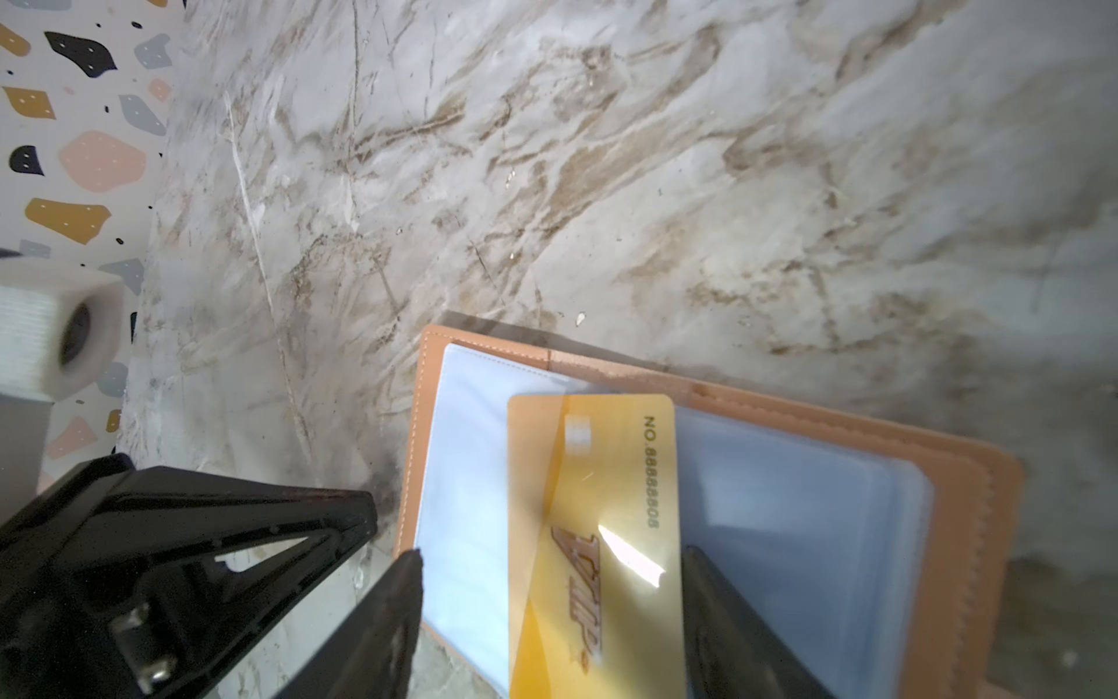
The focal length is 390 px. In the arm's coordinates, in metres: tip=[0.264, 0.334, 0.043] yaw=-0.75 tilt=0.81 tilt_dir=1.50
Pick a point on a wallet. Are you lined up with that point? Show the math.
Wallet: pixel (972, 476)
Spot straight below the gripper: (577, 555)
Error right in the picture ≈ 0.079 m
Error up in the picture ≈ 0.025 m
Picture right, in the arm's axes = (cos(yaw), sin(yaw)) = (cos(-0.75), sin(-0.75)) = (0.732, -0.682)
Picture up, in the arm's axes = (-sin(yaw), cos(yaw)) = (0.682, 0.732)
Move = error right × picture right + error up × picture up = 0.079 × (0.732, -0.682) + 0.025 × (0.682, 0.732) = (0.075, -0.036) m
Goal = tip + move = (0.264, 0.334) + (0.075, -0.036) = (0.339, 0.298) m
Length of the move = √(0.075² + (-0.036)²) = 0.083 m
Lined up (within 0.02 m)? 0.083 ≥ 0.02, so no
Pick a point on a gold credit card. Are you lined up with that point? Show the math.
Gold credit card: pixel (595, 595)
Spot straight below the gripper: (577, 555)
Error right in the picture ≈ 0.005 m
Error up in the picture ≈ -0.009 m
Picture right, in the arm's axes = (cos(yaw), sin(yaw)) = (cos(-0.75), sin(-0.75)) = (0.732, -0.682)
Picture up, in the arm's axes = (-sin(yaw), cos(yaw)) = (0.682, 0.732)
Move = error right × picture right + error up × picture up = 0.005 × (0.732, -0.682) + (-0.009) × (0.682, 0.732) = (-0.002, -0.010) m
Goal = tip + move = (0.264, 0.334) + (-0.002, -0.010) = (0.262, 0.324) m
Length of the move = √((-0.002)² + (-0.010)²) = 0.010 m
Lined up (within 0.02 m)? 0.010 < 0.02, so yes
